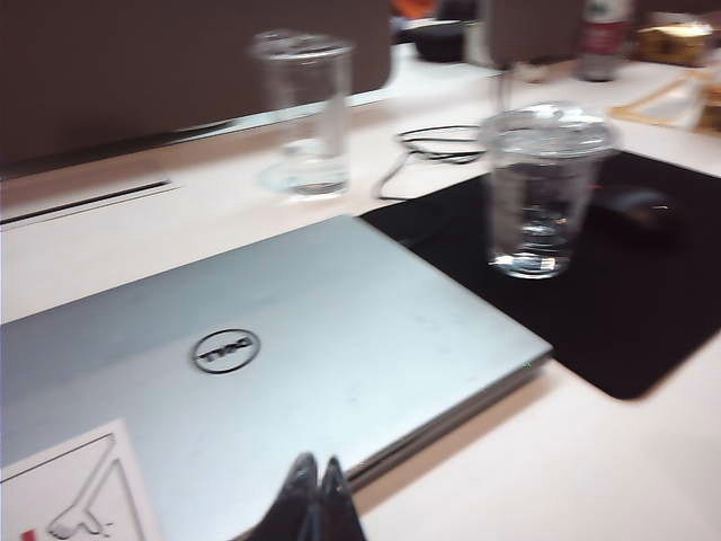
* **depth of the surface at 457,89:** 90.9 cm.
* **camera-to-surface at 376,352 distance:** 30.9 cm.
* **depth separation the surface at 202,107 to the surface at 368,108:** 12.8 cm.
* **depth order the surface at 33,247 vs the surface at 409,183 - farther:** The surface at 409,183.
* **the surface at 409,183 / the surface at 376,352 distance:** 30.3 cm.
* **Euclidean the surface at 368,108–the surface at 33,247:** 52.4 cm.
* **camera depth of the surface at 300,125:** 49.6 cm.
